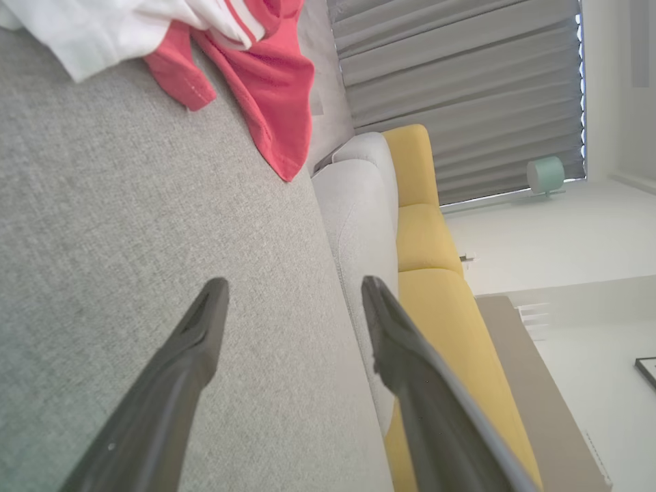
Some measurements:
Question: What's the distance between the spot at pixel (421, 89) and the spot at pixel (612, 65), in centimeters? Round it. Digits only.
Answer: 159

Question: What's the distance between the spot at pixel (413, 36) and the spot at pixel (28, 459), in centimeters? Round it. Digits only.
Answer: 386

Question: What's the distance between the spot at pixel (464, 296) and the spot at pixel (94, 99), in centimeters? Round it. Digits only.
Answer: 158

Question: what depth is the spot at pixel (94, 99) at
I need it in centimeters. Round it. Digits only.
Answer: 12

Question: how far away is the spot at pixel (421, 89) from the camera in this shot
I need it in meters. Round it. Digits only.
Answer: 3.42

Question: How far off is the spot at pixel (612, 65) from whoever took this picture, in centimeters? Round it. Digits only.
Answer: 306

